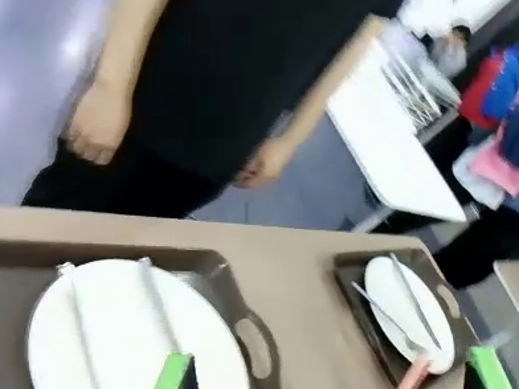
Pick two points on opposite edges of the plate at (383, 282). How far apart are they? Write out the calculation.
Physical size ≈ 26.2 cm
Opposite edges: (374, 258), (445, 371)
Size in pixels = sqrt((445 - 374)^2 + (371 - 258)^2) = 133 px
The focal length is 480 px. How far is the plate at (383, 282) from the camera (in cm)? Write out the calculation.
Depth = focal length * physical size / size in pixels = 480 * 26.2 / 133 = 94.6 cm
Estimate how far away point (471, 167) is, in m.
2.055
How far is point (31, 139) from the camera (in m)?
1.492
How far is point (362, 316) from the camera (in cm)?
81.1
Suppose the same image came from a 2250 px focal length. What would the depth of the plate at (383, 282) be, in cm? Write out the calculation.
Depth = focal length * physical size / size in pixels = 2250 * 26.2 / 133 = 443.2 cm
